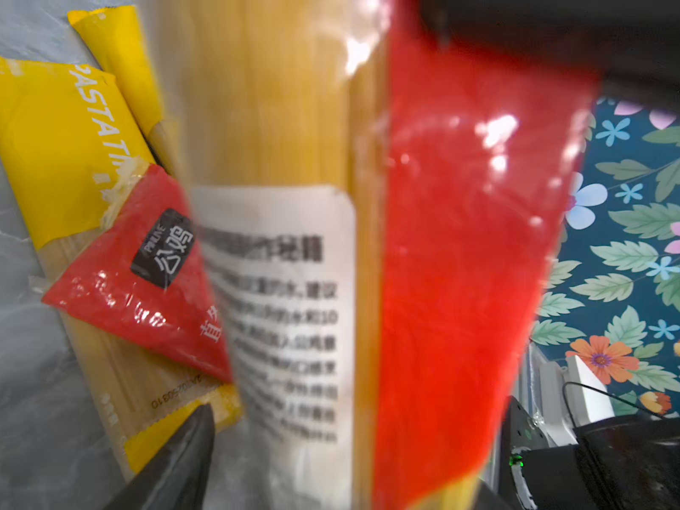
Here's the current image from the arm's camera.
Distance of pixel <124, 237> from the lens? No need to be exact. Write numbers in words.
thirteen centimetres
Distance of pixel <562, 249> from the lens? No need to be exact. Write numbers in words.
fifty-two centimetres
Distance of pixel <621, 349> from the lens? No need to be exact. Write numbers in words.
fifty-two centimetres
